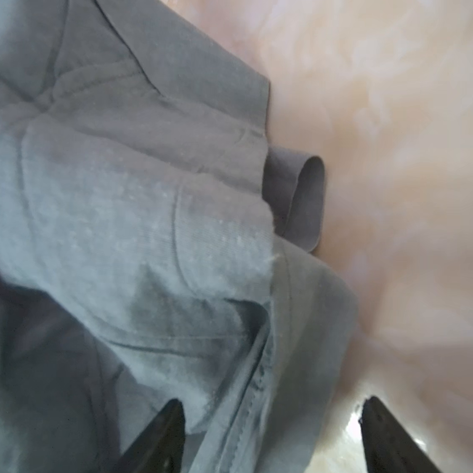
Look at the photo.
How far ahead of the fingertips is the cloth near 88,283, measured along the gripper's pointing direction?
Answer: 0.7 centimeters
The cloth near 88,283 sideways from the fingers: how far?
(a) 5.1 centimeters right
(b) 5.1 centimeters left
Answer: (b)
